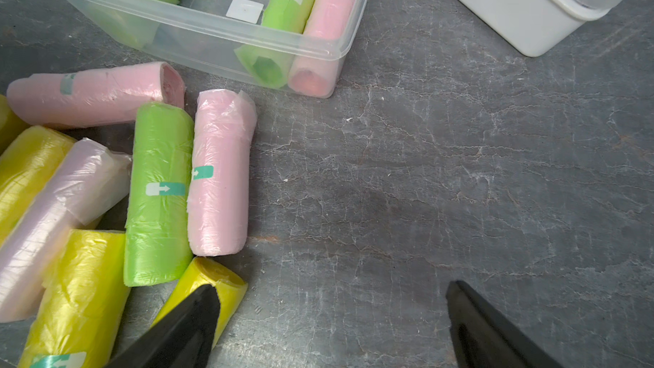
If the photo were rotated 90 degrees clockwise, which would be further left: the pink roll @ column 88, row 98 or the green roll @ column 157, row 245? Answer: The green roll
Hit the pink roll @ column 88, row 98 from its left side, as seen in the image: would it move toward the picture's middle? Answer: Yes
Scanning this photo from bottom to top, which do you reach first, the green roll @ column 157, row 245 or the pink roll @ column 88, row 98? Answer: The green roll
